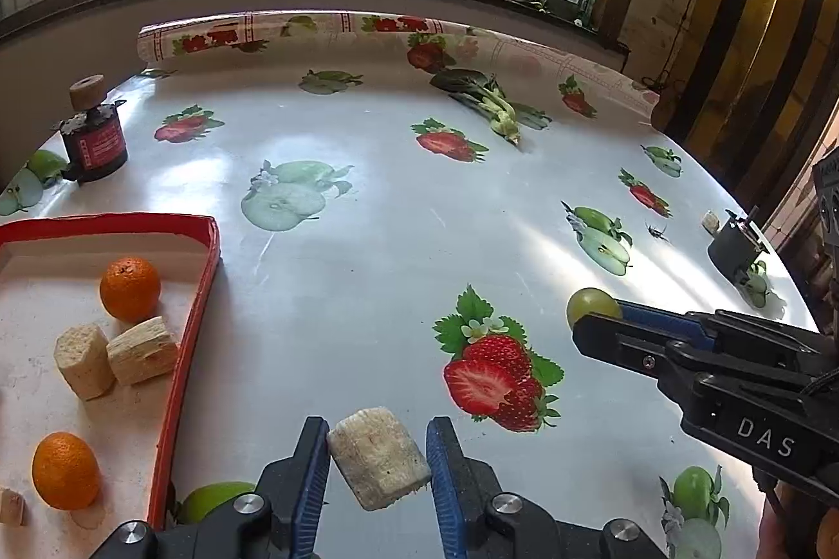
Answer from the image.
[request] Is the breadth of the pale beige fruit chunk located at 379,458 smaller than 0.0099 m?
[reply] no
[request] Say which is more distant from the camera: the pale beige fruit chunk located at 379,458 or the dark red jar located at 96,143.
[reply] the dark red jar
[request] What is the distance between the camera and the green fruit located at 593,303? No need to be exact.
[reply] 0.16 m
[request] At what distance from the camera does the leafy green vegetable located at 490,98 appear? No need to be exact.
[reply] 0.42 m
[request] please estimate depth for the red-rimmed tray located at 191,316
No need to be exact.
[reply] 0.17 m
